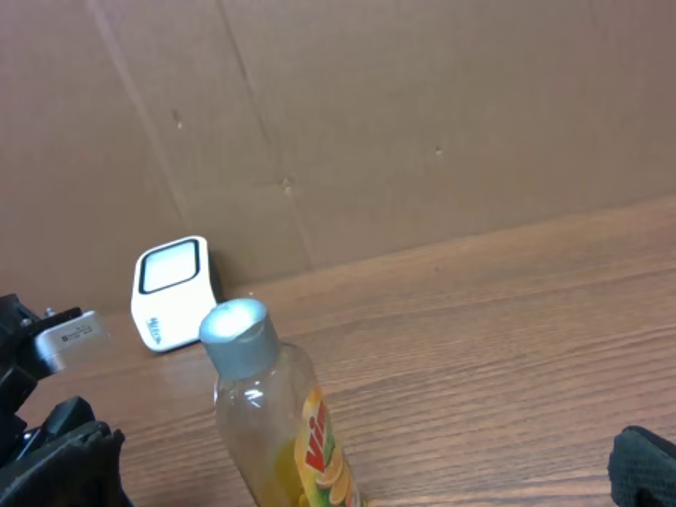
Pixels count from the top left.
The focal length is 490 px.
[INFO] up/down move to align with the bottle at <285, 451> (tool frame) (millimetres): 97 down
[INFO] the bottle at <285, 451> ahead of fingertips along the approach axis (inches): 3.8
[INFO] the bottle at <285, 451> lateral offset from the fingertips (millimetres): 42 to the left
